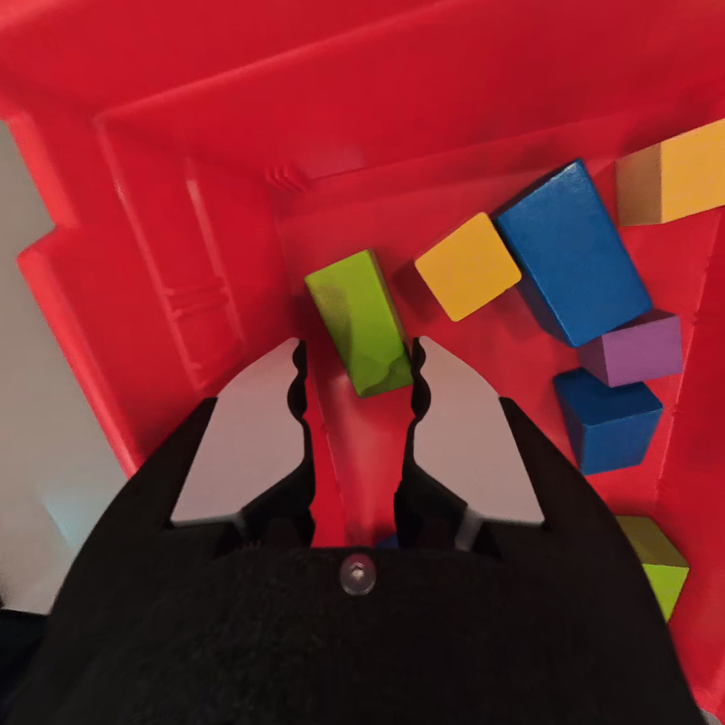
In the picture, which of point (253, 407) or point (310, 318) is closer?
point (253, 407)

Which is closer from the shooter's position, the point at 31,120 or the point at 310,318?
the point at 31,120

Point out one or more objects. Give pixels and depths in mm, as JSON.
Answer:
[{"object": "purple cube", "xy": [637, 345], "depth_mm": 119}, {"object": "red bin", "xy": [164, 243], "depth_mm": 88}, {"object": "big blue block", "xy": [573, 255], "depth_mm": 108}, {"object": "orange cube", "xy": [469, 267], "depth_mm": 114}, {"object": "long green block", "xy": [359, 323], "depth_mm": 130}]

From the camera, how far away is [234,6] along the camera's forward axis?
0.166ft

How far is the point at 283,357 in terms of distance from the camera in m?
0.11

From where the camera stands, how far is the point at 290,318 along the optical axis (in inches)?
6.09

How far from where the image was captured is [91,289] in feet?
0.23

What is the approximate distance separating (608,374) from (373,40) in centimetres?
13.7

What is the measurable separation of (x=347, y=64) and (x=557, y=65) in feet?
0.19

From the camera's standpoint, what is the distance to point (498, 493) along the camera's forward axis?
0.07 meters

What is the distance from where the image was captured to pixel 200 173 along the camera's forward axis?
0.328 ft

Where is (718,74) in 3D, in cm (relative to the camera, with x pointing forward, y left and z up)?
(9.5, -11.1, 9.0)

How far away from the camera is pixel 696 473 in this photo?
5.78 inches

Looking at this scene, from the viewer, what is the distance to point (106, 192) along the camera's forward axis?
7.3 centimetres

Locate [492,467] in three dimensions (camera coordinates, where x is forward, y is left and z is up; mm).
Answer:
(71, -30, -24)

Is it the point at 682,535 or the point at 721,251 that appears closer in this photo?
the point at 721,251

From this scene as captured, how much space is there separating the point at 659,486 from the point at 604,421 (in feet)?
0.27

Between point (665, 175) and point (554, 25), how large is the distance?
0.07 meters
